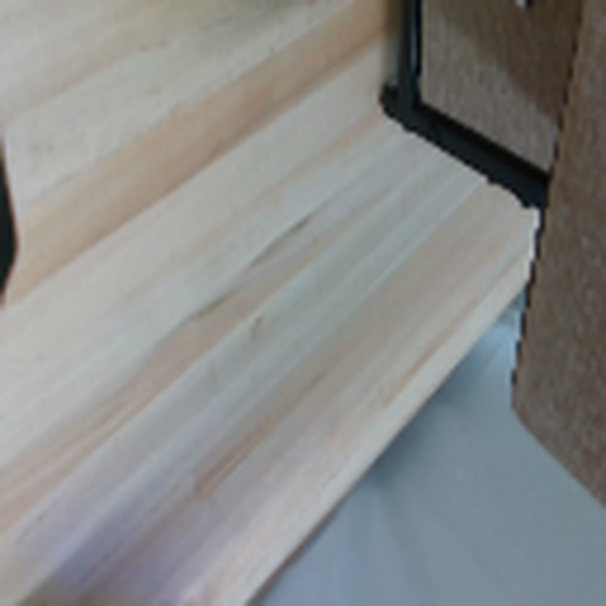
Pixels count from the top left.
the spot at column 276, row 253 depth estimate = 47.5 cm
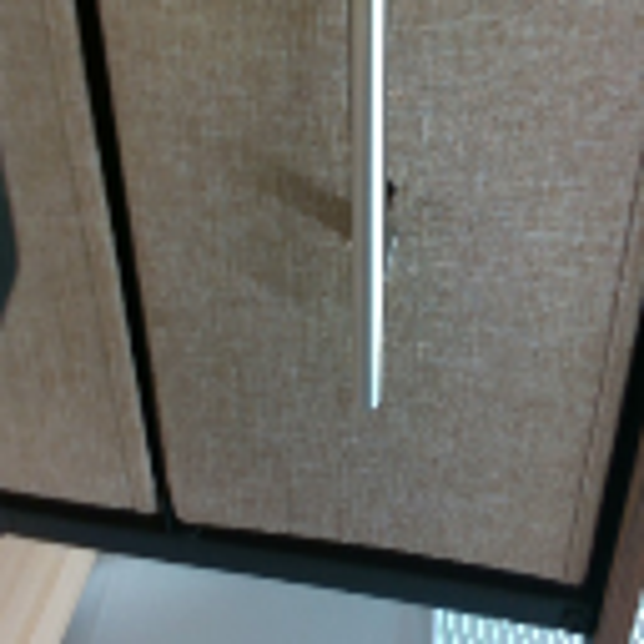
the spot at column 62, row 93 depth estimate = 23.6 cm
